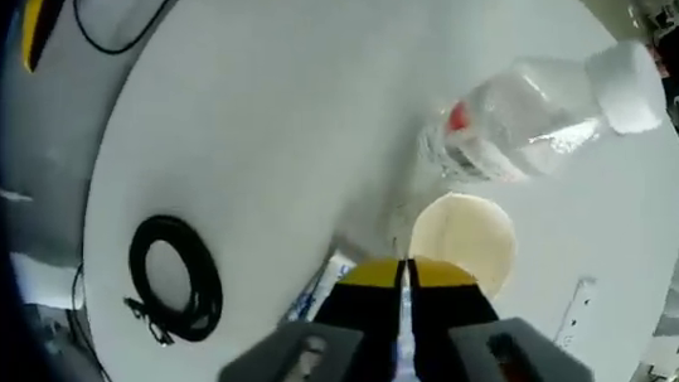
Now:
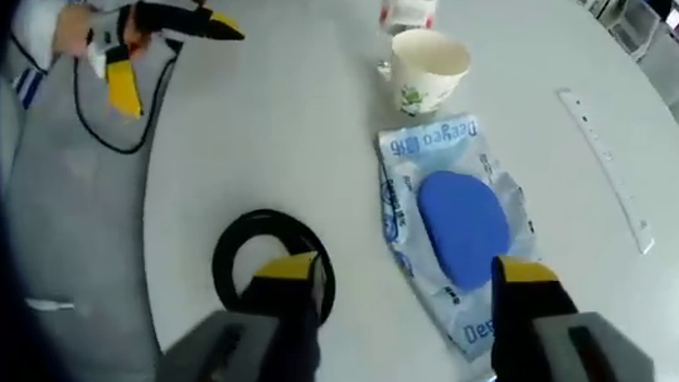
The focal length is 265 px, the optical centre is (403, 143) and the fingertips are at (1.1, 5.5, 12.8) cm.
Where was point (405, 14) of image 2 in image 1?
[481, 160]
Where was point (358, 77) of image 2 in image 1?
[386, 140]
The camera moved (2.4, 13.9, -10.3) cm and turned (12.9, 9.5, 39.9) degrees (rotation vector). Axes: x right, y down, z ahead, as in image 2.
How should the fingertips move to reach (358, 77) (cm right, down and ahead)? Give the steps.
Match in image 1: (386, 140)
Lens distortion: small
Without the rotation = (386, 140) rotated by (-12.9, -9.5, -39.9) degrees = (366, 224)
Parallax in y = 224 − 77 = 147 px
Pixels from centre = 224 − 143 = 81 px
Depth = (focal length × move down − pixels from centre × move ahead) ÷ parallax = (265 × 13.9 − 81 × (-10.3)) ÷ 147 = (3683.5 − (-834.3)) ÷ 147 = 4517.8 ÷ 147 = 30.7 cm
Right of the camera ≈ -5.4 cm
Down from the camera ≈ -7.8 cm
Offset = (right, down, depth) − fingertips = (-5.4, -7.8, 30.7) − (1.1, 5.5, 12.8) = (-6.5, -13.3, 17.9) cm
If I closed now, would that point be between the fingertips? no
